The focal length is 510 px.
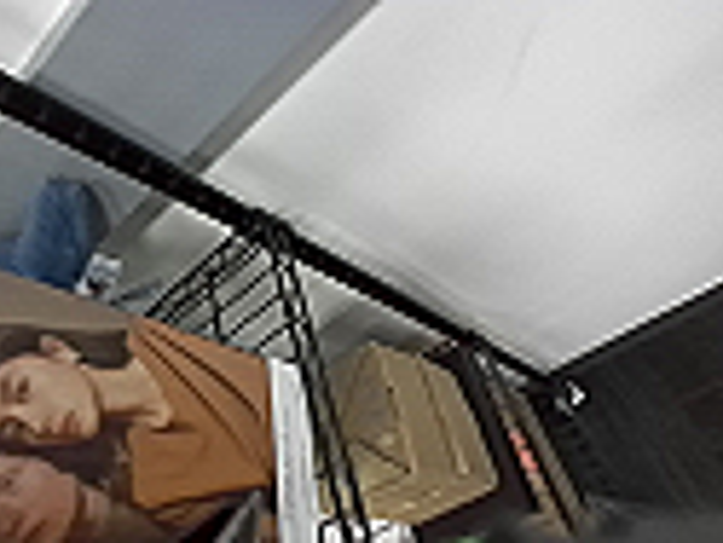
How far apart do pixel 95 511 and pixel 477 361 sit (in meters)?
0.618

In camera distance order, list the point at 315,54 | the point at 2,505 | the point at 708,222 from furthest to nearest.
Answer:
the point at 708,222, the point at 315,54, the point at 2,505

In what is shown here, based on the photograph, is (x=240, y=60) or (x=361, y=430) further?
(x=361, y=430)

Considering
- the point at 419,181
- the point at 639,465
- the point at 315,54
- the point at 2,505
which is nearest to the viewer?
the point at 2,505

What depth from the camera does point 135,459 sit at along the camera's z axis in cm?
28.0

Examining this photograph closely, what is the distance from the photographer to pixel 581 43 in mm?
489

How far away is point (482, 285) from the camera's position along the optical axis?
0.806m

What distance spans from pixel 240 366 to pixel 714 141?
68.5 cm

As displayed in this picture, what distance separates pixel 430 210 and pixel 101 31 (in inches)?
15.77

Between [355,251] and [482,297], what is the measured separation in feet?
0.963

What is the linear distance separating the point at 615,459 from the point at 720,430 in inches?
8.19

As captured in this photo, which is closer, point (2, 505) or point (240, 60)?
point (2, 505)

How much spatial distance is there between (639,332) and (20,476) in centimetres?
119.7

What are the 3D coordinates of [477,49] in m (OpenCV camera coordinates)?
(0.104, -0.200, 0.458)

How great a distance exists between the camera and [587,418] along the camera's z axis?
1.189 meters

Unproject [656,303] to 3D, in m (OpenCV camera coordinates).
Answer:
(0.613, 0.066, 1.067)

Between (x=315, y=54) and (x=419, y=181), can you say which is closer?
(x=315, y=54)

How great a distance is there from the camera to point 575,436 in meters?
1.156

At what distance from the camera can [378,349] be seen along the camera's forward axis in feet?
2.122

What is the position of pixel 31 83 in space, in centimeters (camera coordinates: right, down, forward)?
(-22.2, -12.6, 33.1)

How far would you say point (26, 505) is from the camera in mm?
234

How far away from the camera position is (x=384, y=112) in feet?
1.583

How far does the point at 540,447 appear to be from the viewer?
87.5 cm
